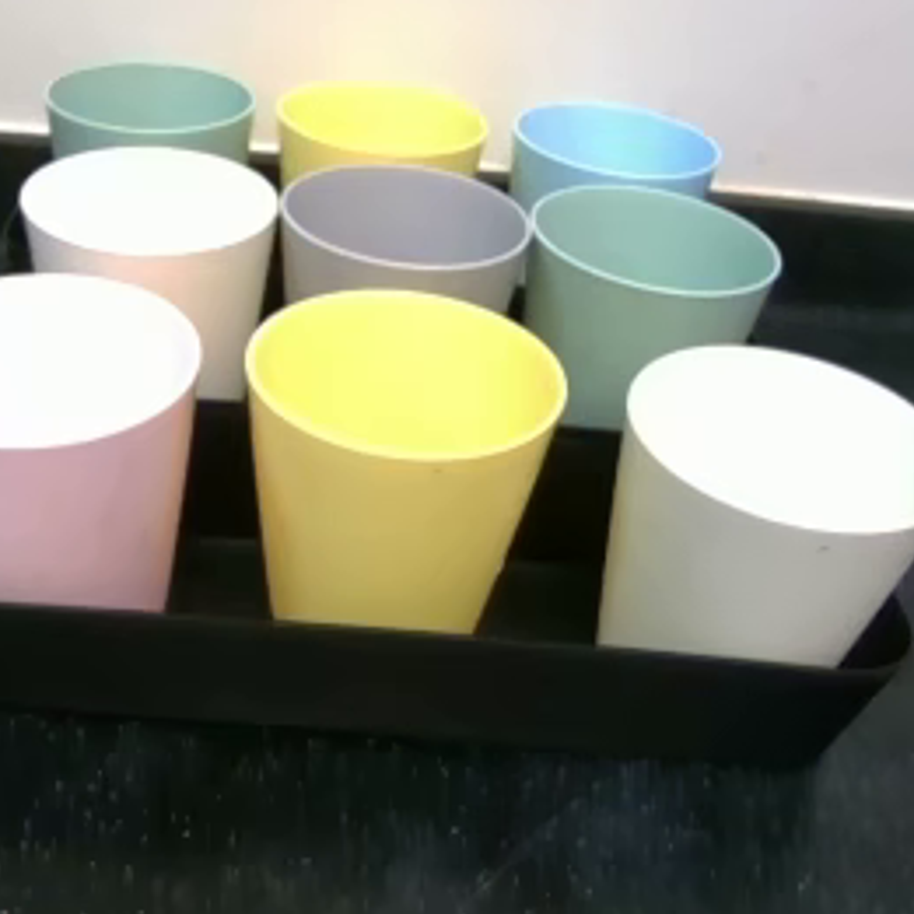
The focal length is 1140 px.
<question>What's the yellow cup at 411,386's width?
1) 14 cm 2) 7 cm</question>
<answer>2) 7 cm</answer>
